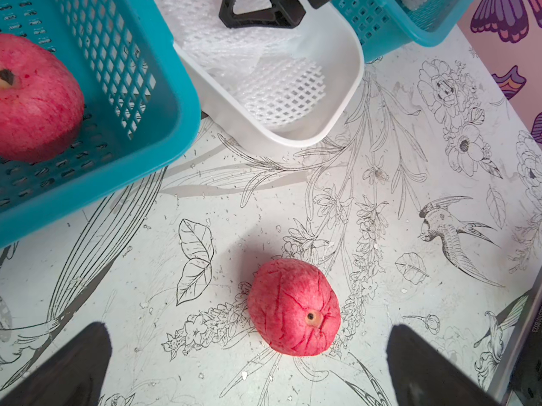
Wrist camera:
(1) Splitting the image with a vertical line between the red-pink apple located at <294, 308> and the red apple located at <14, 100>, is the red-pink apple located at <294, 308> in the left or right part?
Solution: right
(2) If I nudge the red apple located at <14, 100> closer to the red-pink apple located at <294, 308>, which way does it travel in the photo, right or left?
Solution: right
